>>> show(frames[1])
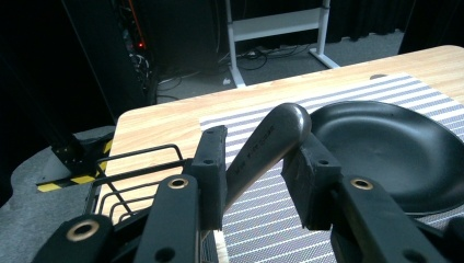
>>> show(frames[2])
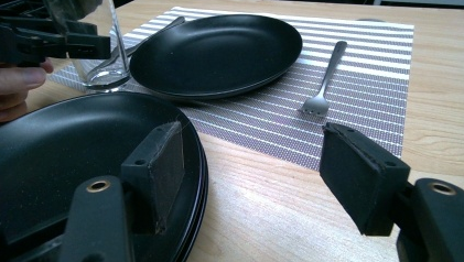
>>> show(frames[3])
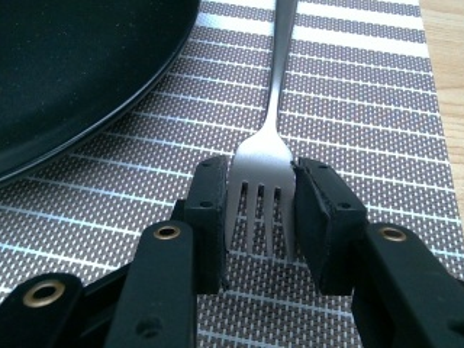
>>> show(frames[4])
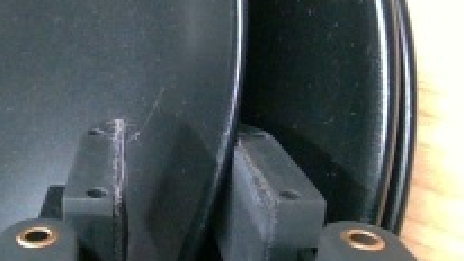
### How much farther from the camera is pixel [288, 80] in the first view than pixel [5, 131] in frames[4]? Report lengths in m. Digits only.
0.357

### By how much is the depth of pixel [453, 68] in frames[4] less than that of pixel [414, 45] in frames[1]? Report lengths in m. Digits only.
1.161

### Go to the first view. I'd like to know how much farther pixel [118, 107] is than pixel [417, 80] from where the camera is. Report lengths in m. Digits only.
0.973

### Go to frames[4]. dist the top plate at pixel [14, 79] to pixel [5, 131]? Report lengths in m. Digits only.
0.020

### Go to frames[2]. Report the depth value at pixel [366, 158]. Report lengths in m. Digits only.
0.077

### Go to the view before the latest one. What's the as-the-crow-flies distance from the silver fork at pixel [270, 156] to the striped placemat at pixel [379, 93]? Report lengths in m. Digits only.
0.075

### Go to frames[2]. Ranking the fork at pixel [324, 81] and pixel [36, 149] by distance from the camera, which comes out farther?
fork at pixel [324, 81]

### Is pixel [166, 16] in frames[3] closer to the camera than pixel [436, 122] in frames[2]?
Yes.

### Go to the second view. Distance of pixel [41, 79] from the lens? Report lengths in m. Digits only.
0.229

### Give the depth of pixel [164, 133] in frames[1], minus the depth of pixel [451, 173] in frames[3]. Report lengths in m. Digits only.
0.307

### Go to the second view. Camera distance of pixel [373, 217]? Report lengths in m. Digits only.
0.074

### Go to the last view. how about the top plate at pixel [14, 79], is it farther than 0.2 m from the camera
No.

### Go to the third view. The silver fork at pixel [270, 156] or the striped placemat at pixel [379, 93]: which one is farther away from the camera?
striped placemat

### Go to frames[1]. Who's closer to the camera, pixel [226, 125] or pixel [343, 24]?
pixel [226, 125]

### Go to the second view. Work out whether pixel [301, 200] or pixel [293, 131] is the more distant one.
pixel [293, 131]

